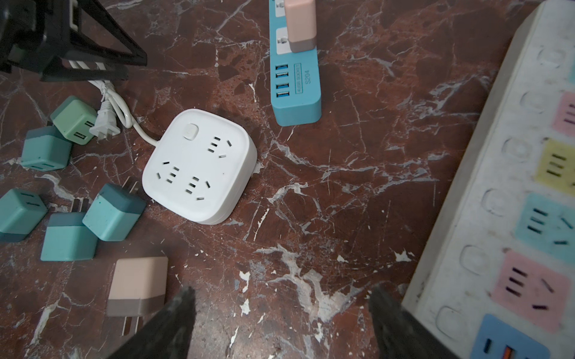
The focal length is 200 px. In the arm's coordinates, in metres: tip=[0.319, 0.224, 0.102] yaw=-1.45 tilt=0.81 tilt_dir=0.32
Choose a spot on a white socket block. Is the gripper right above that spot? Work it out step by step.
White socket block: at (199, 164)
Where the gripper would land: (298, 275)
Offset right in the picture: about -0.089 m
Offset up in the picture: about 0.093 m
Picture right, in the arm's axes = (cos(yaw), sin(yaw)) = (cos(-1.45), sin(-1.45)) = (0.121, -0.993)
Picture up, in the arm's axes = (-sin(yaw), cos(yaw)) = (0.993, 0.121)
Move = offset right * picture right + offset up * picture up = -0.089 * (0.121, -0.993) + 0.093 * (0.993, 0.121) = (0.082, 0.100) m
Goal = tip + move = (0.319, 0.224) + (0.082, 0.100) = (0.401, 0.324) m
Length of the move = sqrt(0.082^2 + 0.100^2) = 0.129 m
Lined up (within 0.02 m)? 0.129 >= 0.02, so no
